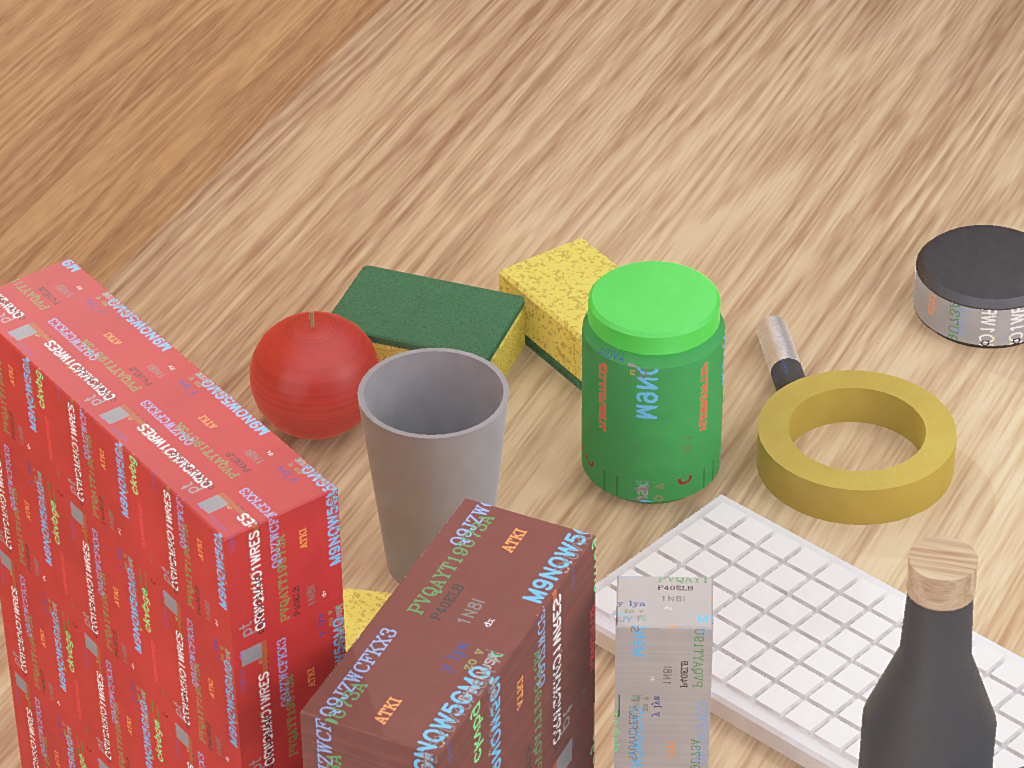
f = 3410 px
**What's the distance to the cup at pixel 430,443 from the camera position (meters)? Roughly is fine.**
1.7 meters

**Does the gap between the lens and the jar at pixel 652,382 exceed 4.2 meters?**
No

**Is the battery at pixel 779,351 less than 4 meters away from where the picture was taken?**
Yes

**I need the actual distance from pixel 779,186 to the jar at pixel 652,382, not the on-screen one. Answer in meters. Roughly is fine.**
0.3 meters

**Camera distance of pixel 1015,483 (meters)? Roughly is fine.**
1.9 meters

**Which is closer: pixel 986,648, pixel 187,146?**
Pixel 986,648

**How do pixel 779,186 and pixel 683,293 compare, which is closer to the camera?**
Pixel 683,293

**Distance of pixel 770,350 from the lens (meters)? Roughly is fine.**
2.0 meters

